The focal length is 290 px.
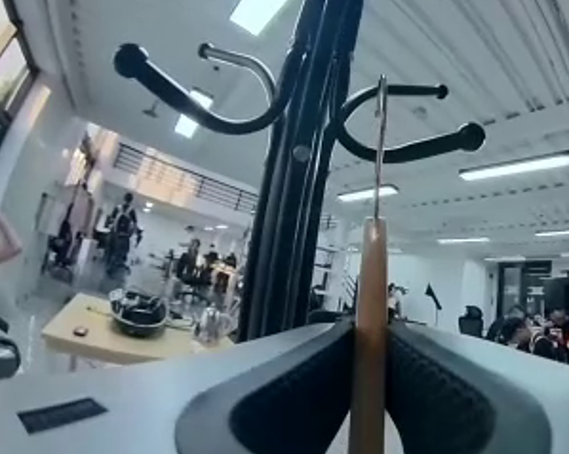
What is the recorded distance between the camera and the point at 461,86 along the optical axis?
1832 mm

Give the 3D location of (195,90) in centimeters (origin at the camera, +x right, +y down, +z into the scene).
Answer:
(-82.8, -114.5, 238.6)

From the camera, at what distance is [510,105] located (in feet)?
5.911

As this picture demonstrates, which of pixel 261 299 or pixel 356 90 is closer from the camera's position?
pixel 261 299

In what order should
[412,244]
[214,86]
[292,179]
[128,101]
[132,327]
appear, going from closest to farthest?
1. [292,179]
2. [132,327]
3. [214,86]
4. [128,101]
5. [412,244]

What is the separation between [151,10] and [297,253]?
2.690 meters

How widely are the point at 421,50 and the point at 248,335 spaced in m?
2.179

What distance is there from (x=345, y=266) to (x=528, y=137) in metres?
2.857

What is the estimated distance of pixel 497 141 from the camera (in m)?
2.119

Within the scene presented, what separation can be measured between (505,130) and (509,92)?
1.535 feet

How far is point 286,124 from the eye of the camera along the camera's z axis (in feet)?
0.672

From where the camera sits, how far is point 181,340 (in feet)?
5.390

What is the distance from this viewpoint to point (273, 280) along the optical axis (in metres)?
0.203

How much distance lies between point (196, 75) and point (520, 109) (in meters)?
3.126

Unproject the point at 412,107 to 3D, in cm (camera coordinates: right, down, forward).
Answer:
(114.8, -110.9, 231.6)

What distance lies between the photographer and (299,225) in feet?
0.660

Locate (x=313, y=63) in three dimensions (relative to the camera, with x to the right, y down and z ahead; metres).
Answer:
(0.017, -0.128, 0.204)

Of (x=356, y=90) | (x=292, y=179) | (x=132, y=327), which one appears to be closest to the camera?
(x=292, y=179)

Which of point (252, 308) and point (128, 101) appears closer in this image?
point (252, 308)

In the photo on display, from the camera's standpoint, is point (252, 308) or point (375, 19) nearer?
point (252, 308)

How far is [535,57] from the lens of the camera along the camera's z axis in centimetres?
125.5

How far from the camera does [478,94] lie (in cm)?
183.4

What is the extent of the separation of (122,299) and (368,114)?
8.332 feet
